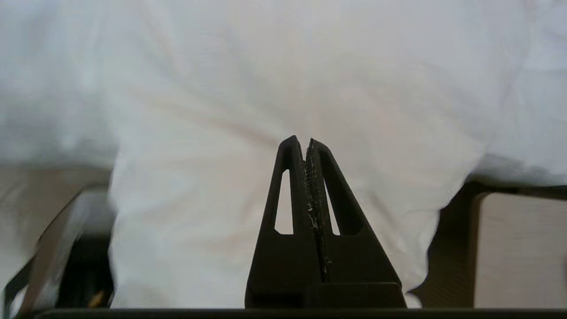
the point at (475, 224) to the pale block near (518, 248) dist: 60 mm
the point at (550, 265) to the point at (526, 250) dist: 37 mm
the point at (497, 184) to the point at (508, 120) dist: 127 mm
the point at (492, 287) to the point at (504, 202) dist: 113 mm
